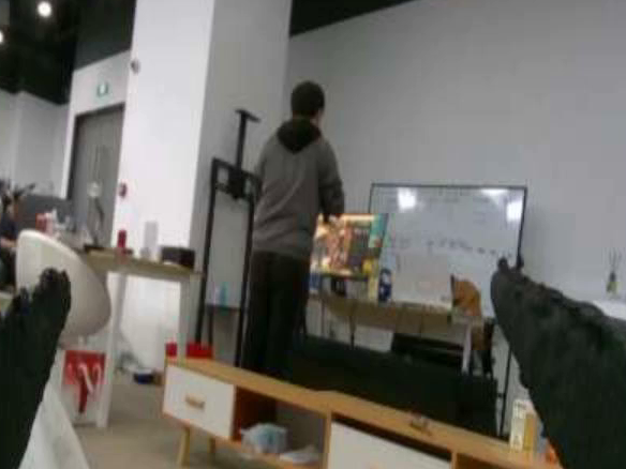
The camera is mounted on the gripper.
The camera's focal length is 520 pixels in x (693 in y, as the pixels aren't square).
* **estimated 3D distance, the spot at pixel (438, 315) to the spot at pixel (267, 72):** 2.8m
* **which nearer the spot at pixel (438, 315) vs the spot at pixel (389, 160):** the spot at pixel (438, 315)
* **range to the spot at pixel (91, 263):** 2.8m
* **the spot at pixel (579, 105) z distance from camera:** 4.4m
